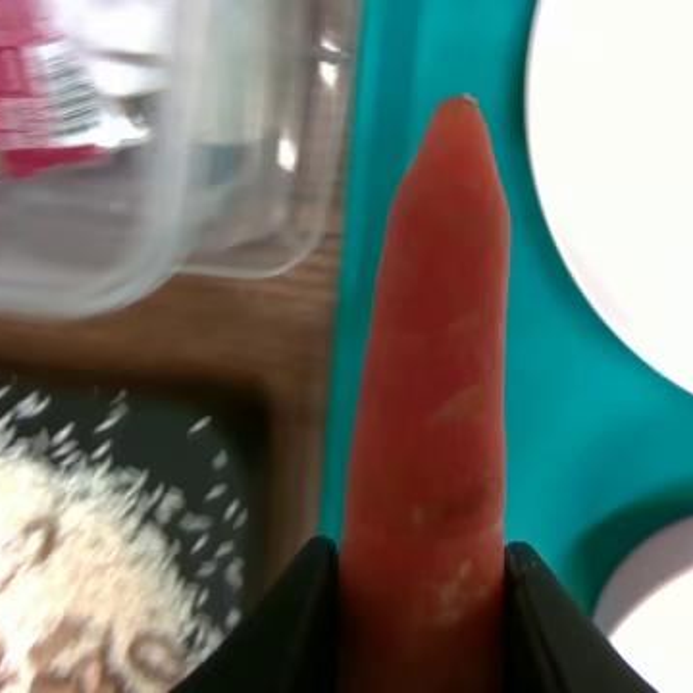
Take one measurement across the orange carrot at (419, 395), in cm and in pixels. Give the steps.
Real size: about 2.0 cm
Edges: (361, 394), (502, 397)
Size in the image = sqrt((502 - 361)^2 + (397 - 394)^2) = 141 px
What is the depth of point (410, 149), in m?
0.193
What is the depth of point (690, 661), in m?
0.170
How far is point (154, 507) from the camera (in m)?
0.228
